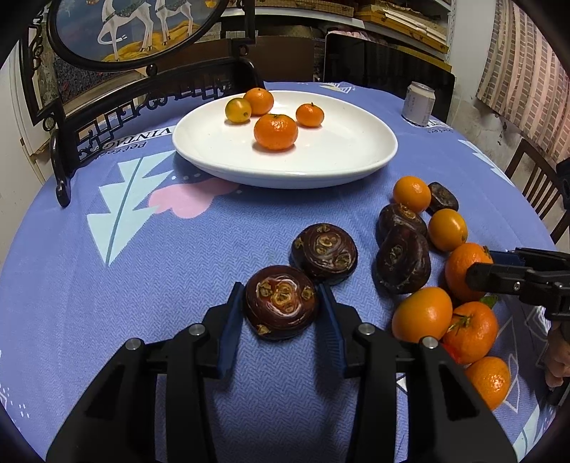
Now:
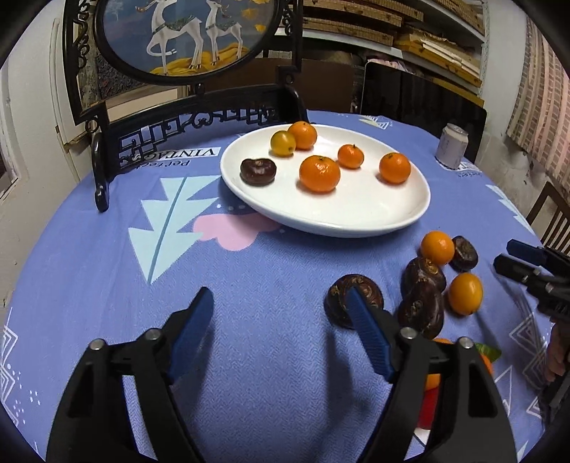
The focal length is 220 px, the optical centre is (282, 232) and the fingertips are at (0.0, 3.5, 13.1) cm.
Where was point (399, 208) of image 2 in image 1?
[364, 155]
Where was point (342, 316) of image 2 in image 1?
[309, 269]
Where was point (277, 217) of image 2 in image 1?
[232, 176]
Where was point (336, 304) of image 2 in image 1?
[302, 257]
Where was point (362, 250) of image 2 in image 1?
[329, 202]
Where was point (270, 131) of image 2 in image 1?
[224, 101]
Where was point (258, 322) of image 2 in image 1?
[218, 289]
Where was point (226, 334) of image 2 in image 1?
[184, 306]
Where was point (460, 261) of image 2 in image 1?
[438, 207]
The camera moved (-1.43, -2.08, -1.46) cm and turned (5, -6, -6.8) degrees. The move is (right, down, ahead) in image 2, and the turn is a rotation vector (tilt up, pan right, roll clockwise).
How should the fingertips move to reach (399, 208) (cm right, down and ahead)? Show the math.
In image 1: (364, 155)
Lens distortion: too large to triangulate
Depth ≈ 22.6 cm
Right of the camera ≈ 13.5 cm
Down from the camera ≈ -2.8 cm
From the fingertips = (right, down, depth) − fingertips = (13.5, -2.8, 22.6) − (0.0, 3.5, 13.1) = (13.5, -6.3, 9.5) cm
Between the fingers? no
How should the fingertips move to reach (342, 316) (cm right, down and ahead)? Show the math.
In image 1: (309, 269)
Lens distortion: too large to triangulate
Depth ≈ 13.8 cm
Right of the camera ≈ 4.1 cm
Down from the camera ≈ 5.7 cm
From the fingertips = (right, down, depth) − fingertips = (4.1, 5.7, 13.8) − (0.0, 3.5, 13.1) = (4.1, 2.2, 0.7) cm
Between the fingers? no
